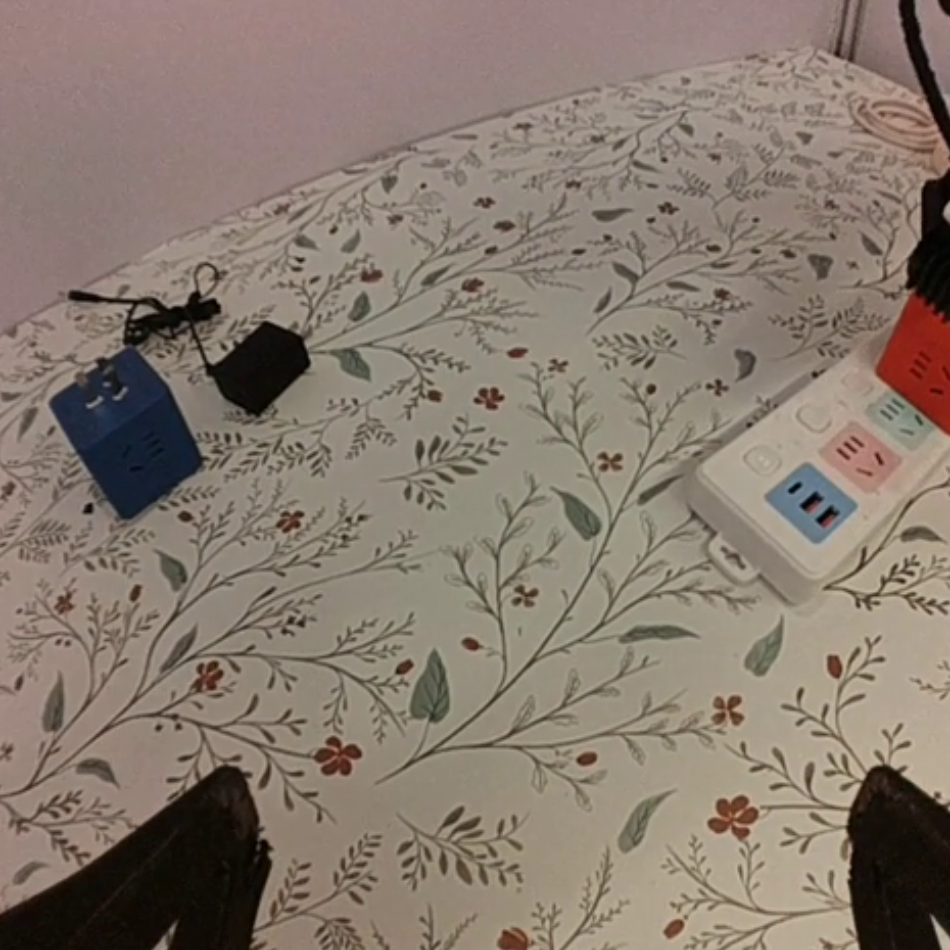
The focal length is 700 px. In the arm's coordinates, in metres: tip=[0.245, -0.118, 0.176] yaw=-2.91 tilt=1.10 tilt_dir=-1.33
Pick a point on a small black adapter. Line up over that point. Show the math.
Small black adapter: at (268, 358)
Going straight down, the gripper lands at: (557, 887)
Error right in the image ~ -0.167 m
Error up in the image ~ 0.264 m
Image right, in the arm's axes = (cos(yaw), sin(yaw)) = (cos(-2.91), sin(-2.91)) = (-0.973, -0.230)
Image up, in the arm's axes = (-sin(yaw), cos(yaw)) = (0.230, -0.973)
Move = error right * image right + error up * image up = -0.167 * (-0.973, -0.230) + 0.264 * (0.230, -0.973) = (0.223, -0.218) m
Goal = tip + move = (0.245, -0.118) + (0.223, -0.218) = (0.468, -0.336) m
Length of the move = sqrt(0.223**2 + (-0.218)**2) = 0.312 m
Lined up before the move (within 0.02 m)? 0.312 >= 0.02, so no
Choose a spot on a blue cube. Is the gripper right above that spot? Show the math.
Blue cube: at (119, 417)
Going straight down, the gripper lands at: (557, 887)
Error right in the image ~ -0.221 m
Error up in the image ~ 0.190 m
Image right, in the arm's axes = (cos(yaw), sin(yaw)) = (cos(-2.91), sin(-2.91)) = (-0.973, -0.230)
Image up, in the arm's axes = (-sin(yaw), cos(yaw)) = (0.230, -0.973)
Move = error right * image right + error up * image up = -0.221 * (-0.973, -0.230) + 0.190 * (0.230, -0.973) = (0.259, -0.134) m
Goal = tip + move = (0.245, -0.118) + (0.259, -0.134) = (0.504, -0.252) m
Length of the move = sqrt(0.259**2 + (-0.134)**2) = 0.292 m
Lined up (within 0.02 m)? 0.292 >= 0.02, so no
